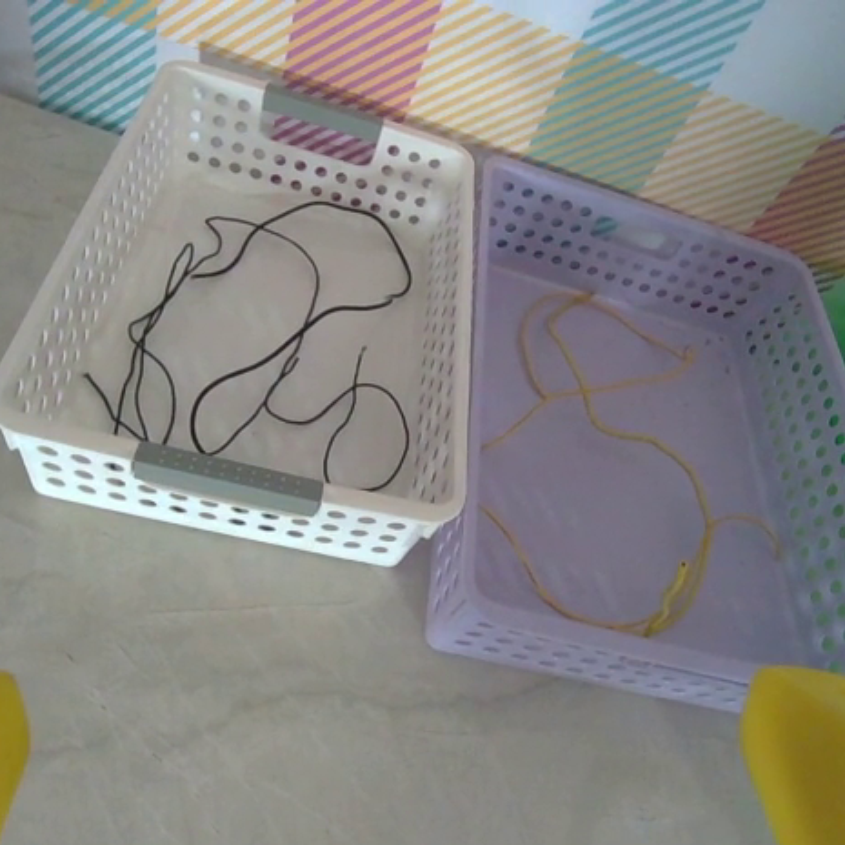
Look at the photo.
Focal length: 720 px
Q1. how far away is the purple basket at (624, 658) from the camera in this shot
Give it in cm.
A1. 33 cm

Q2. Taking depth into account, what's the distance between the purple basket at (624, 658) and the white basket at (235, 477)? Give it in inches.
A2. 8 in

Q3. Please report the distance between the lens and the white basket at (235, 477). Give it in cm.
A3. 30 cm

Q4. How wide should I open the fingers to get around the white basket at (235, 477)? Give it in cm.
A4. 21 cm

